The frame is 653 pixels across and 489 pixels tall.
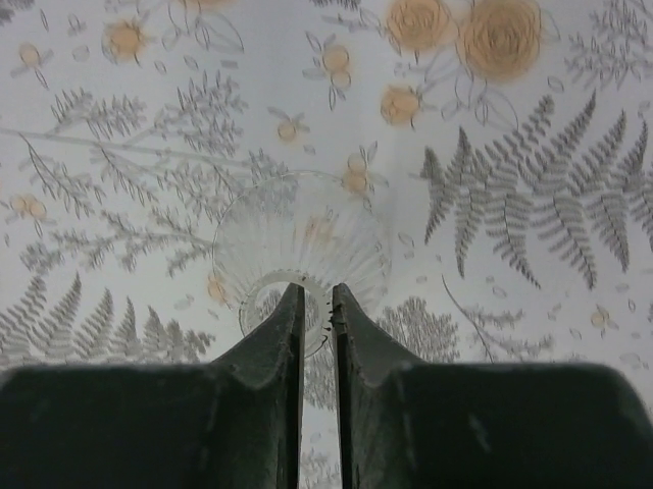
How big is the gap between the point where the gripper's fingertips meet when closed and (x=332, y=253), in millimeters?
61

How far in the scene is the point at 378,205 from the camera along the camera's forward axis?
0.21 m

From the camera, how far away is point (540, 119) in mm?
200

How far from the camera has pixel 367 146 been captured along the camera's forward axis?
8.01 inches

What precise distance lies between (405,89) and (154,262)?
160mm

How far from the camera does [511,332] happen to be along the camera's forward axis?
0.734 ft

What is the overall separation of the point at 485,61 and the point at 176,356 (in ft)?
0.75

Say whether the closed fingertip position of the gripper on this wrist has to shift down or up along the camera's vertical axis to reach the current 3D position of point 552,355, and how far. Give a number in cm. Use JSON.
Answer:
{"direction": "down", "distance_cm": 4.5}

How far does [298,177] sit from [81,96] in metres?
0.12

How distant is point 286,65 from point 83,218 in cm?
13.4

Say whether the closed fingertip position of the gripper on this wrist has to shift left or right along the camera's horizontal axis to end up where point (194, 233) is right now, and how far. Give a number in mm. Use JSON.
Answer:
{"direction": "left", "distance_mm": 68}

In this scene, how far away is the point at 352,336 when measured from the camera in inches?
3.71

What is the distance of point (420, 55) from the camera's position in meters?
0.19

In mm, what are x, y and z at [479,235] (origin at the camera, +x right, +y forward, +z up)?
(82, 213, 5)

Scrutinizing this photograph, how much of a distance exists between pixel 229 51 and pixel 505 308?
198mm

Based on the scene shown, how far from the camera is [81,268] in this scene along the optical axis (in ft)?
0.72

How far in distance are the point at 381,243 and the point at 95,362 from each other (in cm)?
17.8

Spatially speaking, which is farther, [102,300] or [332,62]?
[102,300]

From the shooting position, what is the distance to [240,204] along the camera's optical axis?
21.0 cm

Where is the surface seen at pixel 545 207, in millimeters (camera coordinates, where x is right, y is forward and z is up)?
(116, 209, 20)

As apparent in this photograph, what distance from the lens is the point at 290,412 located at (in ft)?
0.26

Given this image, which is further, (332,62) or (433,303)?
(433,303)

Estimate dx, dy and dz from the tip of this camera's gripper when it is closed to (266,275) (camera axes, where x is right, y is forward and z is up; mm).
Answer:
(-29, 63, 2)

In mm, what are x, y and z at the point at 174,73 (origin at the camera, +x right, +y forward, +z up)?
(-74, 197, 86)
